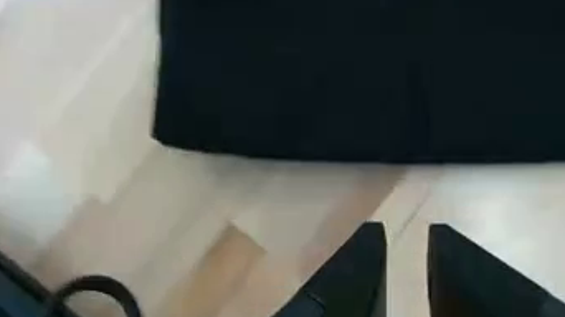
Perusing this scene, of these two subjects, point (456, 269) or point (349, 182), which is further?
point (349, 182)

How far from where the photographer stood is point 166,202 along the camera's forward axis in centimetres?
24.4

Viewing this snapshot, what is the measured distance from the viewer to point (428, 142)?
0.739 ft

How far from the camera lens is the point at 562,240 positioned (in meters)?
0.223

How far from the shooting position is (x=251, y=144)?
0.732 feet

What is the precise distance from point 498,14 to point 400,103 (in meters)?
0.060

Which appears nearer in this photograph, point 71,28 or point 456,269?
point 456,269

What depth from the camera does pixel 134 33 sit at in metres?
0.251

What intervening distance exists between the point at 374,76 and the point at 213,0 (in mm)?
76

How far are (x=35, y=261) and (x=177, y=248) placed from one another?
62 millimetres

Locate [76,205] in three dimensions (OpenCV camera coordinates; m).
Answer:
(-0.089, 0.021, 0.249)

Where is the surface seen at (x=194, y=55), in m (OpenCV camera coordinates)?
(-0.036, -0.043, 0.230)

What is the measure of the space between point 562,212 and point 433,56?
0.090 meters

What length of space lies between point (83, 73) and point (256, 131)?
0.087 meters

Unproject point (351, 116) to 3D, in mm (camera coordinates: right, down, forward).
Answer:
(30, -18, 226)

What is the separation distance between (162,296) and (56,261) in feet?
0.160

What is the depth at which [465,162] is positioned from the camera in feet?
0.743

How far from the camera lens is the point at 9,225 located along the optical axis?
0.825 ft

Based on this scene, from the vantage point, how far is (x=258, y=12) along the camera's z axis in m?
0.233

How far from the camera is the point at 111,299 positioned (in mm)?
244
